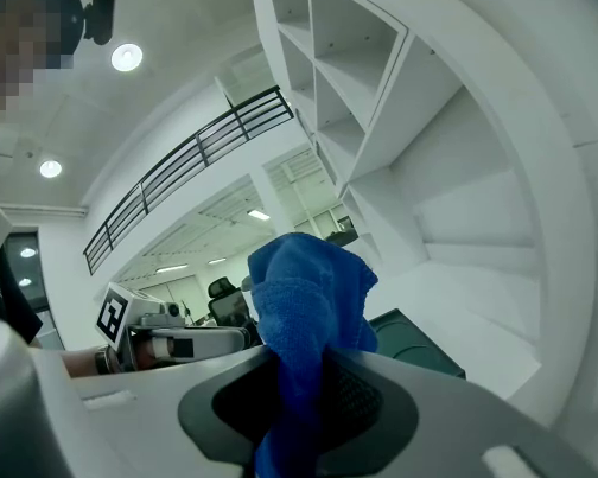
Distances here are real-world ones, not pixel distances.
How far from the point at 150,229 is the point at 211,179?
1499 millimetres

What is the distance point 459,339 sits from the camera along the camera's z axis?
10.05 inches

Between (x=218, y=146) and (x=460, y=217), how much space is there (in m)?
3.228

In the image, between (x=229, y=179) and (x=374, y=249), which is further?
(x=229, y=179)

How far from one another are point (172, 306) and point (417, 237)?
3.100ft

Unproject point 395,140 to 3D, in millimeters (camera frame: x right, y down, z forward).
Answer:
(315, -332, 516)

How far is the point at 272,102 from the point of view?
103.44 inches

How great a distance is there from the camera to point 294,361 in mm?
80

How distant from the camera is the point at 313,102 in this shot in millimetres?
856

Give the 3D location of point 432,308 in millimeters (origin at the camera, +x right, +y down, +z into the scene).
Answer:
(373, 189, 403)

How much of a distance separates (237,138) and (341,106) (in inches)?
96.31

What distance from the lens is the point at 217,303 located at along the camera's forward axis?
5.505ft

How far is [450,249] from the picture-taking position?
57.8cm

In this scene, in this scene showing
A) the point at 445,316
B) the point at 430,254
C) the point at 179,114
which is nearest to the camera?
the point at 445,316

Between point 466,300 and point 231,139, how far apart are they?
327.3cm

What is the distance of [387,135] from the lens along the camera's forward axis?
1.507ft

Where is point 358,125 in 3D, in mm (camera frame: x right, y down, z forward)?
(301, -591, 824)

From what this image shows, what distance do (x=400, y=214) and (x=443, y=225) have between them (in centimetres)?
21.3

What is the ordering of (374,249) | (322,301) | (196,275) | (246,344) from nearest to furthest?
(322,301)
(246,344)
(374,249)
(196,275)

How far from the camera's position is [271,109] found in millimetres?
2599

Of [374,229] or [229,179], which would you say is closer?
[374,229]

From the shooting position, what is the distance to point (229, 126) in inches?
105.82
